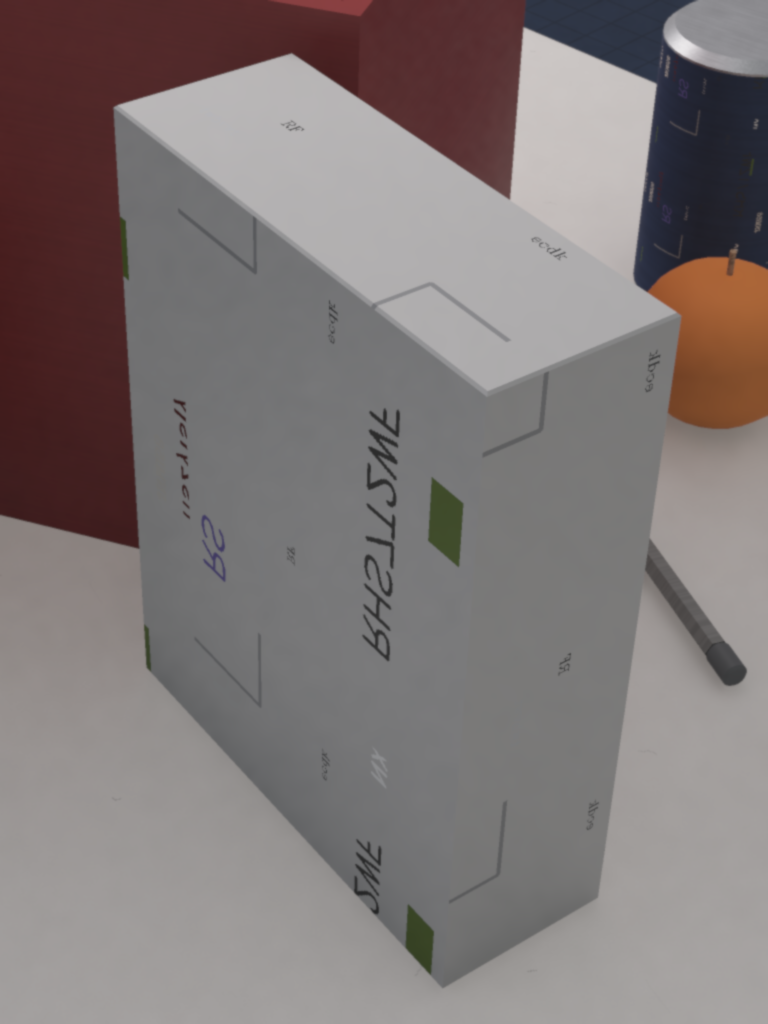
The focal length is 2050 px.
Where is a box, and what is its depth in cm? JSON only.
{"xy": [388, 496], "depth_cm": 51.1}
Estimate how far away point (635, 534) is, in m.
0.52
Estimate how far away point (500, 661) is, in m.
0.52
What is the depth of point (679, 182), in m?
0.83
